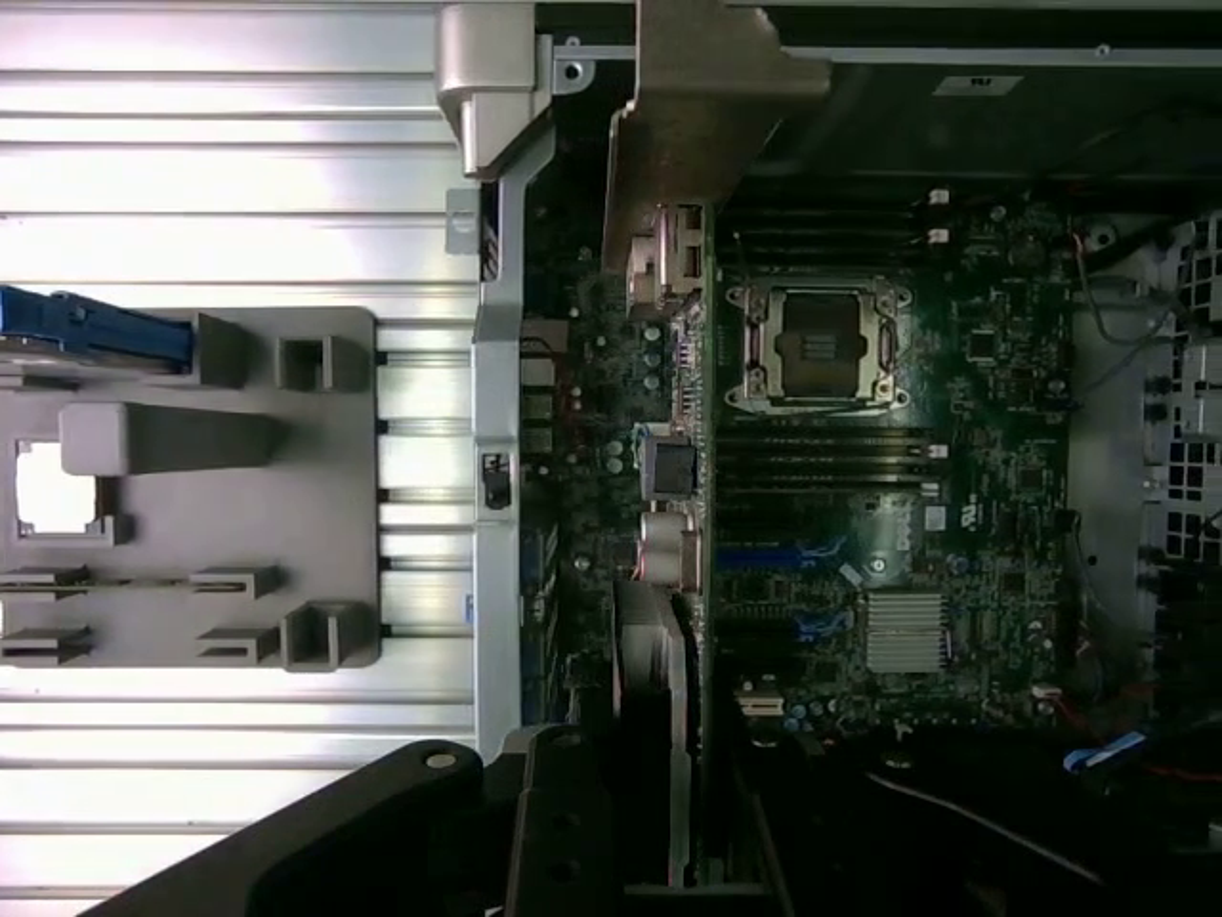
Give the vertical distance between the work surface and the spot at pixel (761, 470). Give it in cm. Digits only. 1.8
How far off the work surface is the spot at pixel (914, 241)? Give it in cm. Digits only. 1.9
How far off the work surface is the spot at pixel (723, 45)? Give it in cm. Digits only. 33.4
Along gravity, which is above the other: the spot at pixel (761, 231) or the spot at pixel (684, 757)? spot at pixel (684, 757)
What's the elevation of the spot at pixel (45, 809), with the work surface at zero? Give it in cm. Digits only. 0.0
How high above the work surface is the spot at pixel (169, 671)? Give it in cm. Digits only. 0.0
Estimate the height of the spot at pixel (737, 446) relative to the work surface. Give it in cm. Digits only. 1.7
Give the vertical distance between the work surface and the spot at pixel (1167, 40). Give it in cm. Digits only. 16.1
